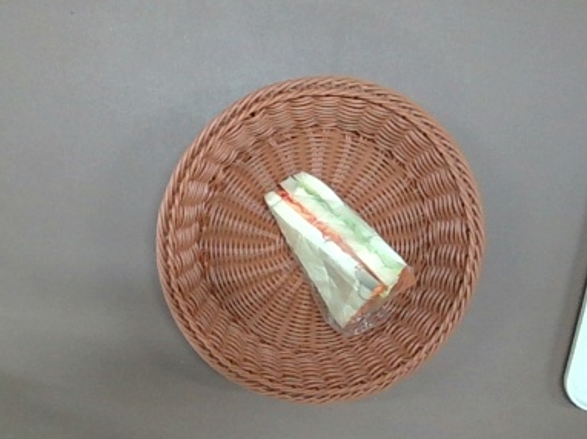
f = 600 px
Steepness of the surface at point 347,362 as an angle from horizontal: 51°
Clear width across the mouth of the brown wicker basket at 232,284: 27.4 cm
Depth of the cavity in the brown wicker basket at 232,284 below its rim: 4.5 cm
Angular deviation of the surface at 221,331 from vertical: 36°
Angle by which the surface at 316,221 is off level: 50°
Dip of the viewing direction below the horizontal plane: 82°
